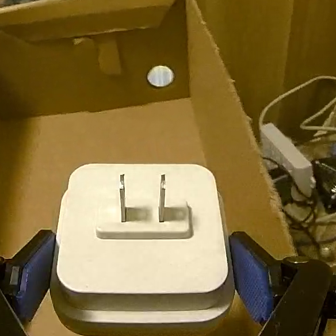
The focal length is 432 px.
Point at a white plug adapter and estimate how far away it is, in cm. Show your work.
Pixel: (141, 245)
Edges: (56, 250), (228, 250)
Size in pixels = 228 − 56 = 172 px
Physical size ≈ 5.0 cm
Depth = focal length × physical size / size in pixels = 432 × 5.0 / 172 = 12.6 cm
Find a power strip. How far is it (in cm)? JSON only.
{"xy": [288, 153], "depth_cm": 71.4}
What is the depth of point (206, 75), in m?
0.319
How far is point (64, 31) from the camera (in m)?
0.385
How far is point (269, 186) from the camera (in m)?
0.183
